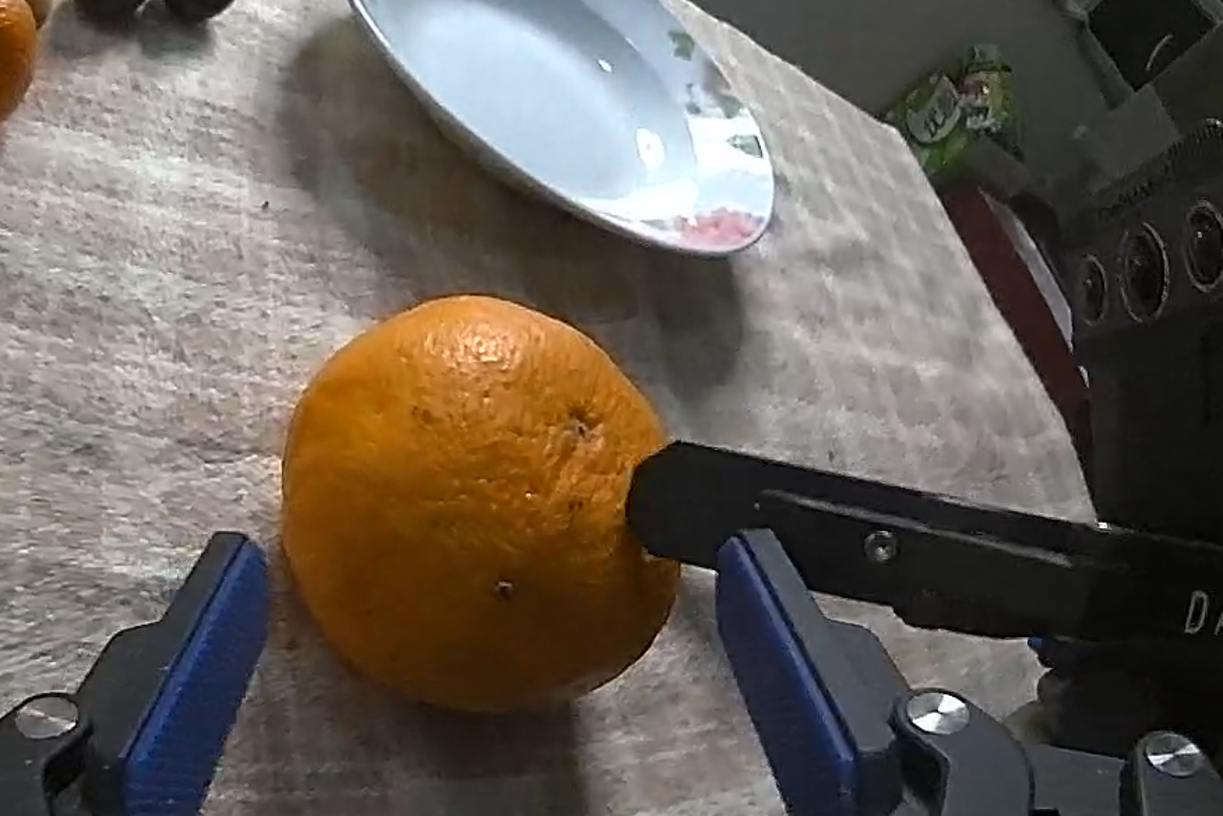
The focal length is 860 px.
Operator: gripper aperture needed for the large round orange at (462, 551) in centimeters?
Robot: 5.4 cm.
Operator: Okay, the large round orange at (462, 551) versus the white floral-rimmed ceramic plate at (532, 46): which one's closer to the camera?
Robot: The large round orange.
